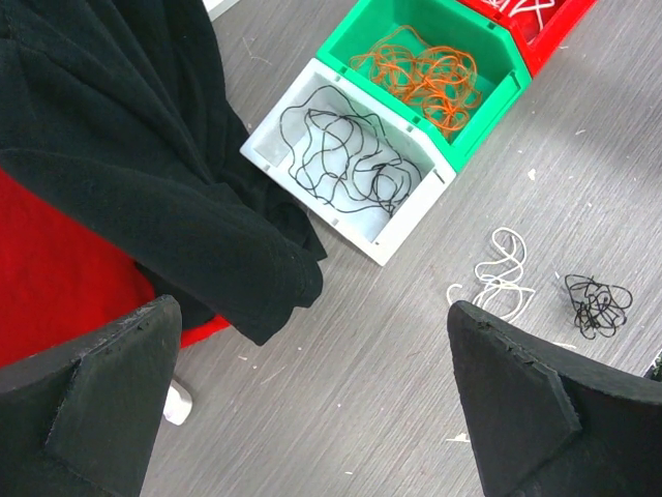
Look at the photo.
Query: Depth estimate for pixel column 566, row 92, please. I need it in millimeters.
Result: 475 mm or so.
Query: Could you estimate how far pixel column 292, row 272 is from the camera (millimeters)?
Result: Close to 237 mm.
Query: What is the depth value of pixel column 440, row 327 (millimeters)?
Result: Around 468 mm.
